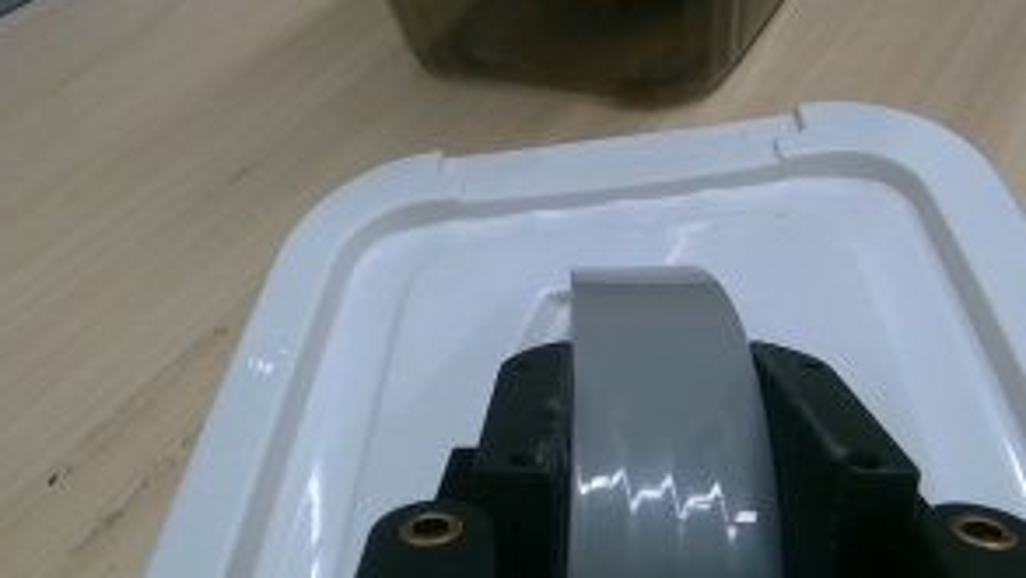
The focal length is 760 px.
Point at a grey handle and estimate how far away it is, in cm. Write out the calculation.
Position in the image: (660, 495)
Endpoints: (569, 521), (775, 521)
Size in pixels = 775 - 569 = 206 px
Real size ≈ 2.1 cm
Distance from the camera = focal length × real size / size in pixels = 760 × 2.1 / 206 = 7.7 cm
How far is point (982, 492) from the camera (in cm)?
11.0
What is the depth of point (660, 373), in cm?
8.5
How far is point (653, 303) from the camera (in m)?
0.097
